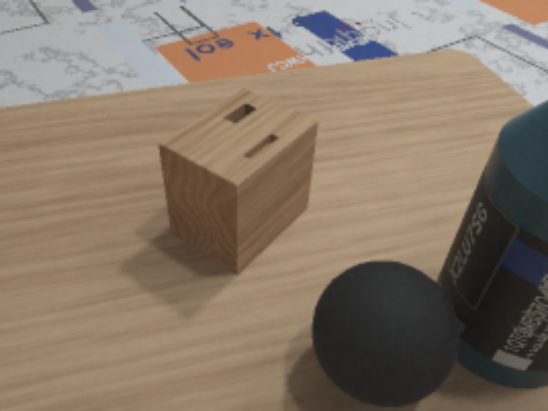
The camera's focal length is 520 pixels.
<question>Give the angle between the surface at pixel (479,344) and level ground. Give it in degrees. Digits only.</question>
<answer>90</answer>
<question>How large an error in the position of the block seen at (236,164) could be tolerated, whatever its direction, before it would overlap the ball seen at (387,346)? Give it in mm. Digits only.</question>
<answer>50</answer>
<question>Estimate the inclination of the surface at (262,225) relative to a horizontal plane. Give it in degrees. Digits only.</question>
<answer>90</answer>
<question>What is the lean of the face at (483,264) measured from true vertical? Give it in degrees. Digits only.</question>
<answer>0</answer>
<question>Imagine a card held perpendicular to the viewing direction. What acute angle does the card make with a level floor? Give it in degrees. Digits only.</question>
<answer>47</answer>
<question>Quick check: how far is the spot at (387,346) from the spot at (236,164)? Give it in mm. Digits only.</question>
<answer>100</answer>
